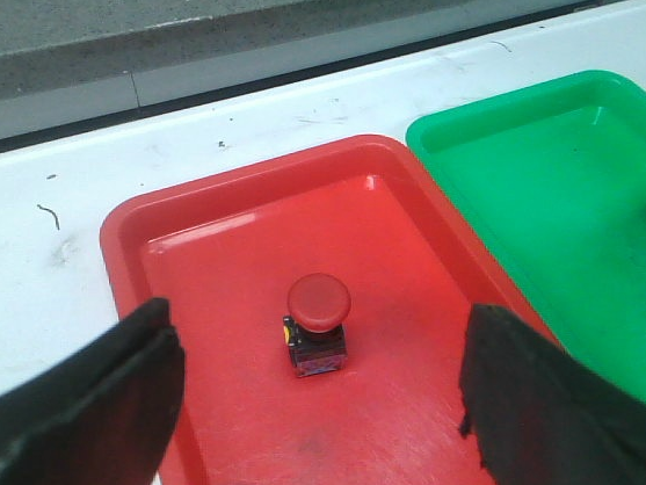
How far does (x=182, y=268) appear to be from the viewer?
0.44 m

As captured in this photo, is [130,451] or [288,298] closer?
[130,451]

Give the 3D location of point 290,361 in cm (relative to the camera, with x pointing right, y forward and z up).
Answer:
(-2.2, 39.7, -8.2)

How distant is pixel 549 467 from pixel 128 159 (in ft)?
1.60

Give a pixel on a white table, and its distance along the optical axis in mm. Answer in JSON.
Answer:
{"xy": [40, 260], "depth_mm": 442}

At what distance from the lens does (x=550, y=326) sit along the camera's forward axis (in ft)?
1.30

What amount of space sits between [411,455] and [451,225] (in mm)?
170

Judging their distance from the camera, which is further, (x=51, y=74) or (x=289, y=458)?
(x=51, y=74)

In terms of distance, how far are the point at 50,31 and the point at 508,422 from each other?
488 mm

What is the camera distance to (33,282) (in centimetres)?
43.0

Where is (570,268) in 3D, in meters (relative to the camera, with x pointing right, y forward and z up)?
(0.198, 0.457, -0.021)

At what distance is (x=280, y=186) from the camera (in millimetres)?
479

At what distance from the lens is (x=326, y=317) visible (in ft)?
1.10

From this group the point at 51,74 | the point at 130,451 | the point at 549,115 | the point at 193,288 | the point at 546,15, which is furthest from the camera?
the point at 546,15

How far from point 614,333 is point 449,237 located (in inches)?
5.38

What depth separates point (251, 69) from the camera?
56.0 centimetres

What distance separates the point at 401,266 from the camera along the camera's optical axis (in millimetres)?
450

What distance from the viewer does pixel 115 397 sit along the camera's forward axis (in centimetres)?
8.2
